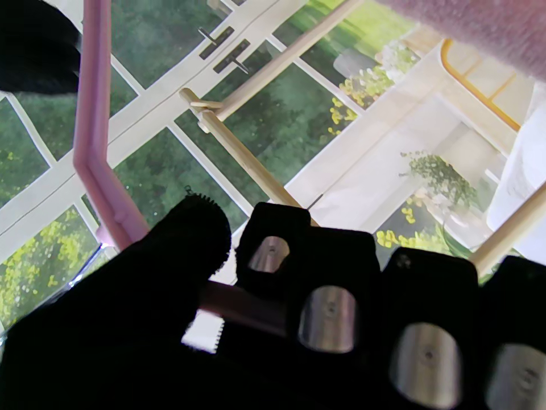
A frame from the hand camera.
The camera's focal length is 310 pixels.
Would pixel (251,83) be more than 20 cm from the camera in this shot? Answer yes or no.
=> Yes.
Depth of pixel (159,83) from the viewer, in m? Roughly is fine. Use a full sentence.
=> Pixel (159,83) lies at roughly 0.54 m from the camera.
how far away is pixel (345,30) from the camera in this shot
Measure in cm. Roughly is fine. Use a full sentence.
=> Seen from the camera, pixel (345,30) lies at a depth of 49 cm.
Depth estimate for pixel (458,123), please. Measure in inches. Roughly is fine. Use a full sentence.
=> From the lens, pixel (458,123) is about 17 in away.
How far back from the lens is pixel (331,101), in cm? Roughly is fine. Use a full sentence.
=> The range from the camera to pixel (331,101) is 48 cm.
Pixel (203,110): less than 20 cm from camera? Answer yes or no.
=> No.
